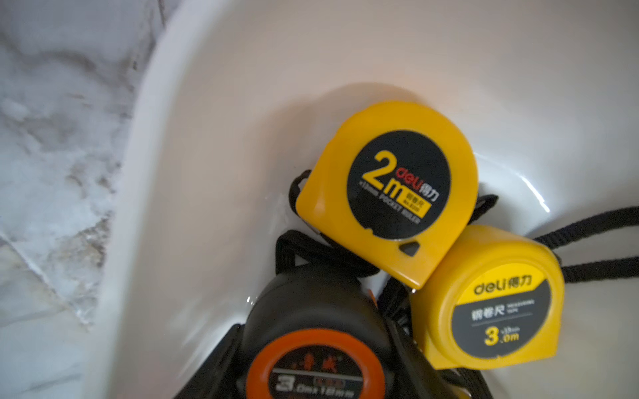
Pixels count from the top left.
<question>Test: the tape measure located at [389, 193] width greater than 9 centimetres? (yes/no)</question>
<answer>no</answer>
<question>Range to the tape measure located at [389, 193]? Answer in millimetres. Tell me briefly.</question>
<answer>The range from the camera to the tape measure located at [389, 193] is 77 millimetres.</answer>
